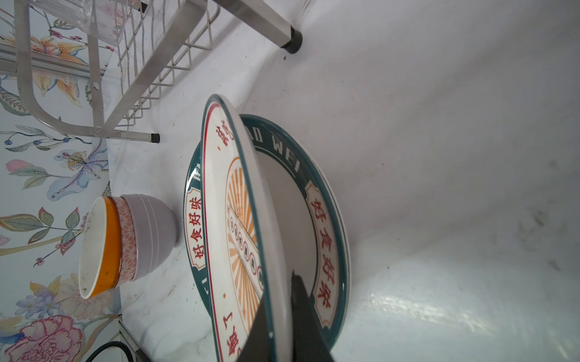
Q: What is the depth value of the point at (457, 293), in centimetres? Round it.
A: 11cm.
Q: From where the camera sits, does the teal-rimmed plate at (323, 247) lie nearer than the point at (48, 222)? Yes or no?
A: Yes.
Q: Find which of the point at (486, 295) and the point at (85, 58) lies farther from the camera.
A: The point at (85, 58).
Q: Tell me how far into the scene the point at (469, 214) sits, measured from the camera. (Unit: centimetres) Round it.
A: 10cm.
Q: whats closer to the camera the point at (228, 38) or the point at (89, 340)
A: The point at (228, 38).
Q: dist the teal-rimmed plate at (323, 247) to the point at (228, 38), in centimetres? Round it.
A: 22cm.
